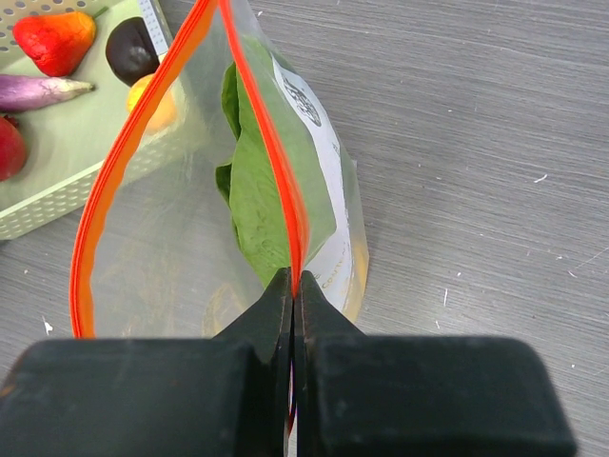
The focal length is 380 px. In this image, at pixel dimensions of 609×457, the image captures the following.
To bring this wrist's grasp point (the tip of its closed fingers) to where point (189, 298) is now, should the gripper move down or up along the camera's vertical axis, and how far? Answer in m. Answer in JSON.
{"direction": "down", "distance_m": 0.051}

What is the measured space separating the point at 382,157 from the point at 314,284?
260 millimetres

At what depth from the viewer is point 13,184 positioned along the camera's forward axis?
427 mm

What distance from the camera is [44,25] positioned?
372mm

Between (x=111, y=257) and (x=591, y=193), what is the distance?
0.475 meters

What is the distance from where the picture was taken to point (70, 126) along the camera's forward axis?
1.366 feet

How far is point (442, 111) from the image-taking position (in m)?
0.350

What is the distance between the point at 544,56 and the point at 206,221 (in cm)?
35.6

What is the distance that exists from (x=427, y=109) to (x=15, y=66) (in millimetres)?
461

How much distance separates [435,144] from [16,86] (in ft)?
1.420

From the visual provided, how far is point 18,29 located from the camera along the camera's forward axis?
0.369 metres

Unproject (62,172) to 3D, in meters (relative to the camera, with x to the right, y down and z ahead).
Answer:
(-0.267, -0.068, 0.418)

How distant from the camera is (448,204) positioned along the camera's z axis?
1.142 ft

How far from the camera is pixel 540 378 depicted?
3.3 cm

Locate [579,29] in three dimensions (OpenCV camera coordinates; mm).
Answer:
(250, -182, 331)

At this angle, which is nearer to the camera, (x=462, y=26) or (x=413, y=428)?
(x=413, y=428)

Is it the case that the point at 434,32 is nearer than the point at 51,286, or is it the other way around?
the point at 434,32

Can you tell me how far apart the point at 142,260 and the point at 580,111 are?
44.7cm

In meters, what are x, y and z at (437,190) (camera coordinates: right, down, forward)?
(0.130, -0.040, 0.350)

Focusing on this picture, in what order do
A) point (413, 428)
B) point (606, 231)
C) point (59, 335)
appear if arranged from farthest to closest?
point (59, 335) > point (606, 231) > point (413, 428)

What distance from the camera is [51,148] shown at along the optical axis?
0.420 metres

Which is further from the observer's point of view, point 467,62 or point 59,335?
point 59,335

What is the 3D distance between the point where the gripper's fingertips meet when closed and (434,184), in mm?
247

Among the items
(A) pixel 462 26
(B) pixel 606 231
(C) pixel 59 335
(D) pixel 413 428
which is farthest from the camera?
(C) pixel 59 335

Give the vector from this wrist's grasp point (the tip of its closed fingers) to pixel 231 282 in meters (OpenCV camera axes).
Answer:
(-0.067, 0.033, 0.234)

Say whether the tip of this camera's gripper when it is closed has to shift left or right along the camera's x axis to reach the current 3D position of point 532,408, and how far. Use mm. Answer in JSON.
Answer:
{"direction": "right", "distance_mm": 21}

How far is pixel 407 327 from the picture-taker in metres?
0.353
